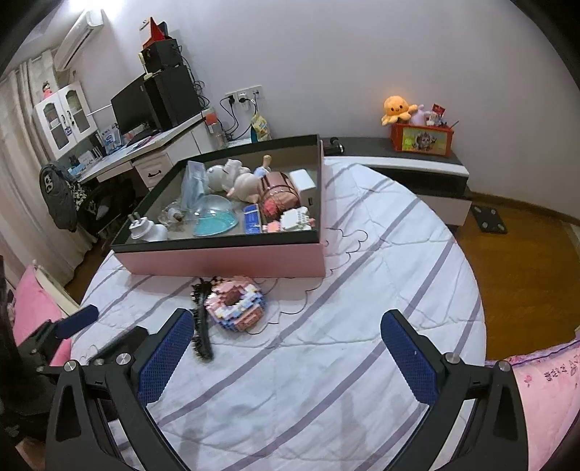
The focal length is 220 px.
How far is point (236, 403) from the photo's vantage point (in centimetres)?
14.4

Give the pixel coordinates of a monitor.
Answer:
(145, 105)

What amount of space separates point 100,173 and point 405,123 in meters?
1.930

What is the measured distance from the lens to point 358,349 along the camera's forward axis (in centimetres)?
15.7

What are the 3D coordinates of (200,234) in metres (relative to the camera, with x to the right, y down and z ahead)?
(-0.117, -0.019, 0.290)

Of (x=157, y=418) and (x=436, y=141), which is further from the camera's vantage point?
(x=436, y=141)

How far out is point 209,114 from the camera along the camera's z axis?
1.162 metres

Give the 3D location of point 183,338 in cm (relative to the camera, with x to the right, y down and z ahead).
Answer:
(-5.0, 4.3, 9.4)

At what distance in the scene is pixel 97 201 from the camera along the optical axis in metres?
1.292

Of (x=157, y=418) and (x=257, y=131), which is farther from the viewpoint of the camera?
(x=257, y=131)

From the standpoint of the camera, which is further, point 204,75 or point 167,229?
point 204,75

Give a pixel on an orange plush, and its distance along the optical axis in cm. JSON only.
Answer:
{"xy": [397, 109], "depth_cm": 83.8}

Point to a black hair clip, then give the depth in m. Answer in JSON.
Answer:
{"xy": [201, 322], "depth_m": 0.194}

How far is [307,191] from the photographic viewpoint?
0.813 feet

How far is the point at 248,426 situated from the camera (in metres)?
0.129

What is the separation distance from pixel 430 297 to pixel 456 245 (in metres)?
0.087

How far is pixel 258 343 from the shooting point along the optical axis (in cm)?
18.0

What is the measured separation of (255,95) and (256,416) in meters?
1.441

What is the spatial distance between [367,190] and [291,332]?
214 millimetres

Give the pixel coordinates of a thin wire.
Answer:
(348,250)

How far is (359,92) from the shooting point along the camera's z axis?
3.174 ft
